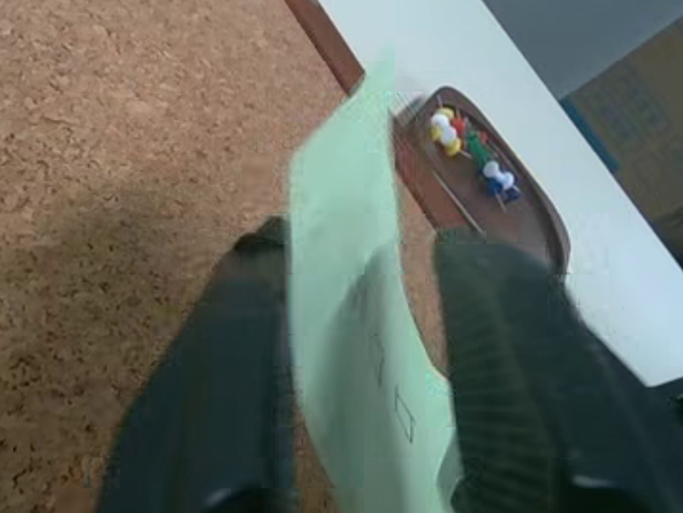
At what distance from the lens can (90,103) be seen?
0.148 metres

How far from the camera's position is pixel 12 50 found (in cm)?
13.9

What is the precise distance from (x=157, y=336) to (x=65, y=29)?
0.071 meters

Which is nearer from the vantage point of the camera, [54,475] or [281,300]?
[281,300]

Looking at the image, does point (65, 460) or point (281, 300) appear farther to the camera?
point (65, 460)

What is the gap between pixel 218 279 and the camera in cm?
9.2

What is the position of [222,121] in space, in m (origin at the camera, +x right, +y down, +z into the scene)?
(-0.029, -0.033, 0.180)

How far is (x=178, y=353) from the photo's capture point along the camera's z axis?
0.258 ft

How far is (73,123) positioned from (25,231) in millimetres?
30

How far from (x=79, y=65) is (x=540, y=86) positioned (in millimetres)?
396

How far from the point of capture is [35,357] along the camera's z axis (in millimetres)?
111

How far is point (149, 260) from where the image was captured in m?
0.139

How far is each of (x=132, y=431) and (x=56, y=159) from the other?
0.078m

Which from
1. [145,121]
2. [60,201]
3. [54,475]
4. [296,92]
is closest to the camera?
[54,475]

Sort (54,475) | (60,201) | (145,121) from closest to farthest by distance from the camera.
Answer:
(54,475) → (60,201) → (145,121)

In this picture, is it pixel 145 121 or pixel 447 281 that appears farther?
pixel 145 121

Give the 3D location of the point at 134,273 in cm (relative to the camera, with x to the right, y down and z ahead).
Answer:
(-3.7, 0.3, 13.4)

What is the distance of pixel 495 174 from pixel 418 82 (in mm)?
61

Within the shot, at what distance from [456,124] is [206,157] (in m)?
0.160

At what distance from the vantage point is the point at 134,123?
0.509ft

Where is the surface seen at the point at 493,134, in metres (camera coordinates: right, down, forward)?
(0.067, -0.054, 0.335)

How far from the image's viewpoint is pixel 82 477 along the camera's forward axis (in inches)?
4.25

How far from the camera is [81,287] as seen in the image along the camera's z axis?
0.407 ft
